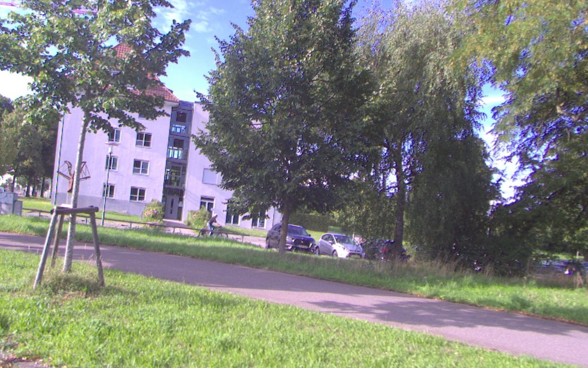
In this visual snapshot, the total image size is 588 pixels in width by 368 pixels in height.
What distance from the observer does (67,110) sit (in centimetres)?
700

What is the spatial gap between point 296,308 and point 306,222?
44.6 metres

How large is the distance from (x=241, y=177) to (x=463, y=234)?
442 inches

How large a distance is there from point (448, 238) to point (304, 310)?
14.0 m

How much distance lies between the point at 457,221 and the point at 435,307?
32.8ft

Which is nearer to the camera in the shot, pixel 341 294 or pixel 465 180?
pixel 341 294

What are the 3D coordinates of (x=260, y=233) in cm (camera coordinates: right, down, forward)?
(-301, 427, 4168)

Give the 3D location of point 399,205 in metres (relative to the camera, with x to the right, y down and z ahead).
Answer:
(4.37, 0.89, 20.03)

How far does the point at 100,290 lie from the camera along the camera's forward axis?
656cm

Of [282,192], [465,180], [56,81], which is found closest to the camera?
[56,81]

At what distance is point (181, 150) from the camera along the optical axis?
48.6m

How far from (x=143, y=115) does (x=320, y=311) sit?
14.1ft

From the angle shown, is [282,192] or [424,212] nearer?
[282,192]

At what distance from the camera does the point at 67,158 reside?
44.5 metres

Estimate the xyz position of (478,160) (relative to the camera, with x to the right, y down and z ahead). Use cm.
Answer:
(691, -82, 1855)

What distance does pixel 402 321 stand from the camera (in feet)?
26.1

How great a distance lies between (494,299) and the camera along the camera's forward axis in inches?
423

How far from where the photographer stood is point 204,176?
4863 centimetres

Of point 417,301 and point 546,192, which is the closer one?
point 417,301

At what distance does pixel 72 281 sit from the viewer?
20.9 ft

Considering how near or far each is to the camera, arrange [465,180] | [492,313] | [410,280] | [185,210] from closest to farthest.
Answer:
[492,313]
[410,280]
[465,180]
[185,210]

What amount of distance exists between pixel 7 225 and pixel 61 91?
11190 millimetres

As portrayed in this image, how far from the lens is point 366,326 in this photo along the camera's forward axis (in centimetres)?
699
